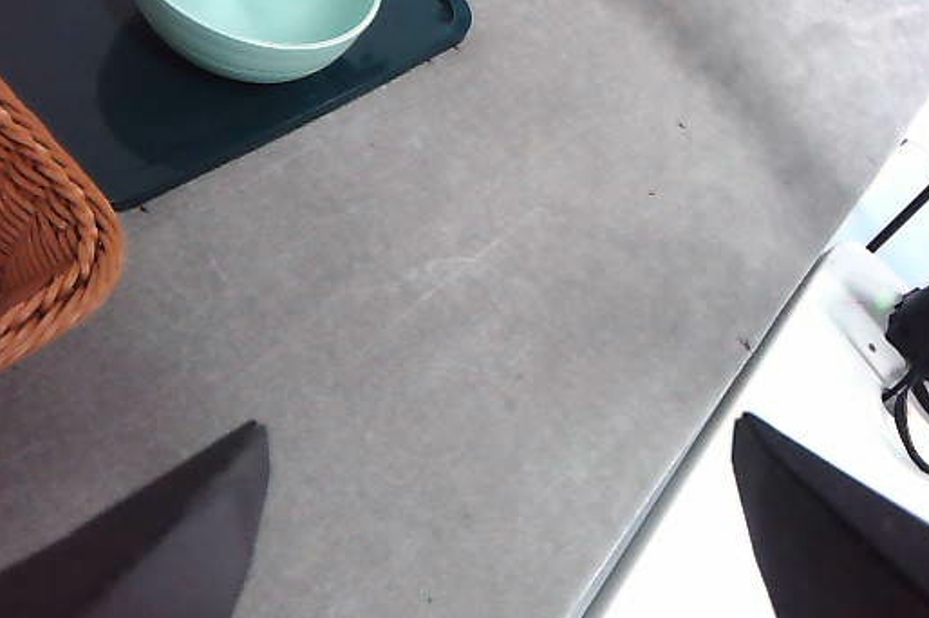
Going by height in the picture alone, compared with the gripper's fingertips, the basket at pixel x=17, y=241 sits higher.
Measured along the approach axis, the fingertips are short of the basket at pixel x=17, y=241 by 7 in.
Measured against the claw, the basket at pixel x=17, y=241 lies left.
